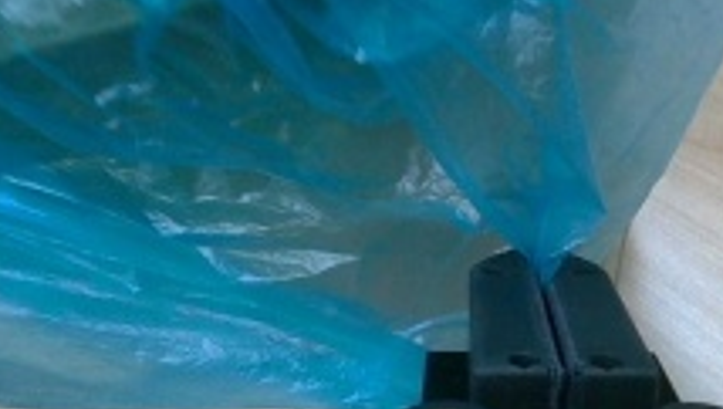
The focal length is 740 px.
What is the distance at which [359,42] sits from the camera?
9.1 centimetres

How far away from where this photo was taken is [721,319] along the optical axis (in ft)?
0.760

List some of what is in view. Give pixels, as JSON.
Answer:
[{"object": "film", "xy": [555, 194]}]

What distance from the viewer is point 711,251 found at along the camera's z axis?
247 millimetres

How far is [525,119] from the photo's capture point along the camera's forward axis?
0.323 feet

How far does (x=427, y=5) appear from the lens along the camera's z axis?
0.290 feet

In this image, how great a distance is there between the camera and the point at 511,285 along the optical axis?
0.098 meters

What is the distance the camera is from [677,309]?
23.8cm

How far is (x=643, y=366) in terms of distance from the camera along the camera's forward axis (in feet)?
0.242
